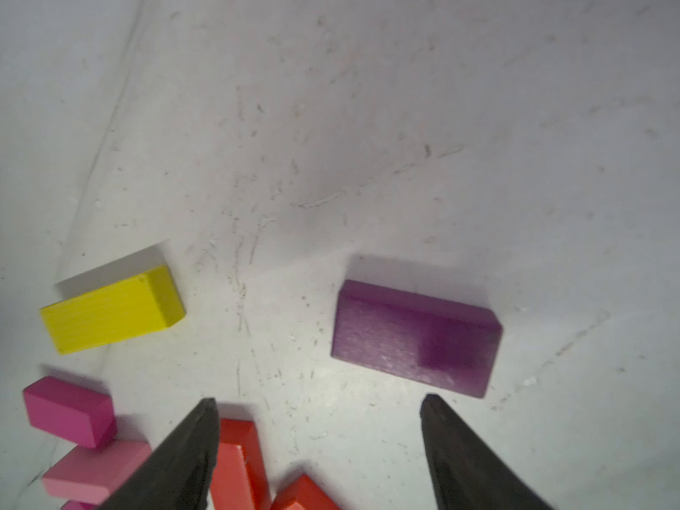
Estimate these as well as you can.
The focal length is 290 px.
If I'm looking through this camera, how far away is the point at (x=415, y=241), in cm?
11.8 cm
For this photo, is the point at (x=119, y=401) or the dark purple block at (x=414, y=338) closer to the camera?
The dark purple block at (x=414, y=338)
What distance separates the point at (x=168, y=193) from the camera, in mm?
135 mm
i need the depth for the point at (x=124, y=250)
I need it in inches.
5.9 in
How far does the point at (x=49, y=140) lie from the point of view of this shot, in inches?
5.6 in
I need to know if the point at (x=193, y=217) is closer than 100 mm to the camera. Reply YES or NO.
NO
